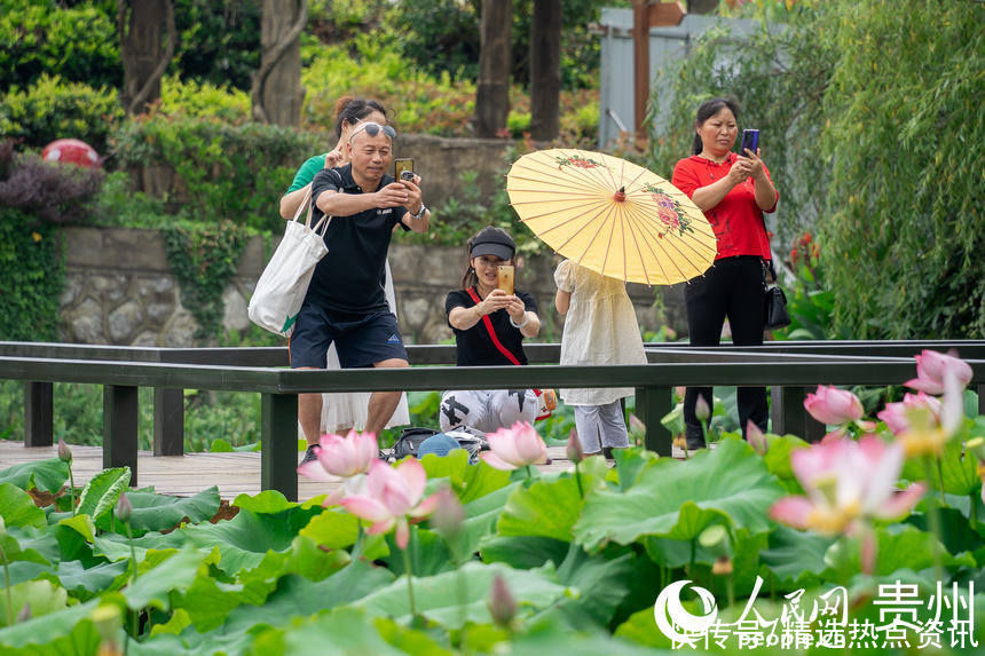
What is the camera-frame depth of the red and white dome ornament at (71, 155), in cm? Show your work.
Edge pixels: (42, 151), (101, 161)
Physical size across the line of sight ≈ 36.9 cm
Apparent size = √((101 - 42)² + (161 - 151)²) = 60 px
Focal length ≈ 4590 px
Distance = focal length × physical size / apparent size = 4590 × 36.9 / 60 = 2822.8 cm
